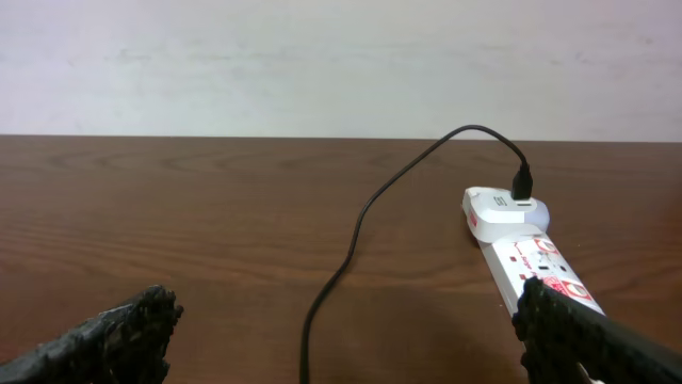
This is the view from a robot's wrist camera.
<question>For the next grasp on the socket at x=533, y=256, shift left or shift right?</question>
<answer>right</answer>
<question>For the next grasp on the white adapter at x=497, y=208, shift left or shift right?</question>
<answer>right</answer>
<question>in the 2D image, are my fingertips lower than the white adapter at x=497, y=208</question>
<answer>yes</answer>
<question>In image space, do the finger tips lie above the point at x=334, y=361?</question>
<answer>yes</answer>
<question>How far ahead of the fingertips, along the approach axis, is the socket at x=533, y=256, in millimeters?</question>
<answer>about 186 mm</answer>
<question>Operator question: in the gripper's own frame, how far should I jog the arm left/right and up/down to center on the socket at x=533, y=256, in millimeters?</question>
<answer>right 174 mm / down 111 mm</answer>
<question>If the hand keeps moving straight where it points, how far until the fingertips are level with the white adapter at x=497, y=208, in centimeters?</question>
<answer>about 21.9 cm</answer>
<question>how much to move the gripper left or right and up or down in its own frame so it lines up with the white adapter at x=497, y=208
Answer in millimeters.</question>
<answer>right 149 mm / down 80 mm</answer>
